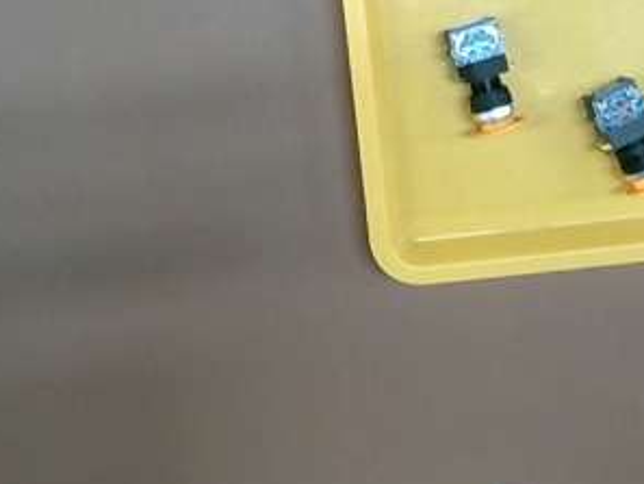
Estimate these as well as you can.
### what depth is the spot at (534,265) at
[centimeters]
It's 61.1 cm away.

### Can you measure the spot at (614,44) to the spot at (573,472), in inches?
approx 13.5 in

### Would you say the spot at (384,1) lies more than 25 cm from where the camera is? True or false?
true

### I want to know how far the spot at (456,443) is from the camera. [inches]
Its depth is about 27.1 in.

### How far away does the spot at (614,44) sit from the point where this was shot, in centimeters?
Close to 58.9 cm.

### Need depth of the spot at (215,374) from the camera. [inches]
Maybe 26.5 in.

